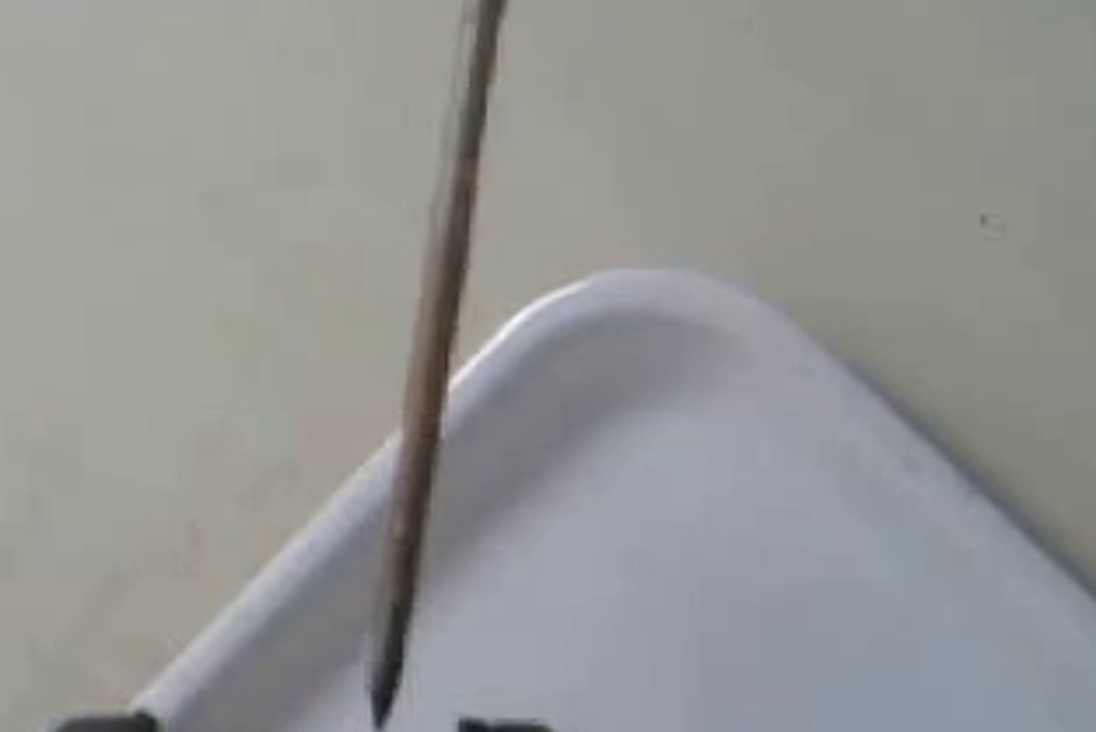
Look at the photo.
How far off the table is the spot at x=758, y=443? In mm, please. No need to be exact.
0
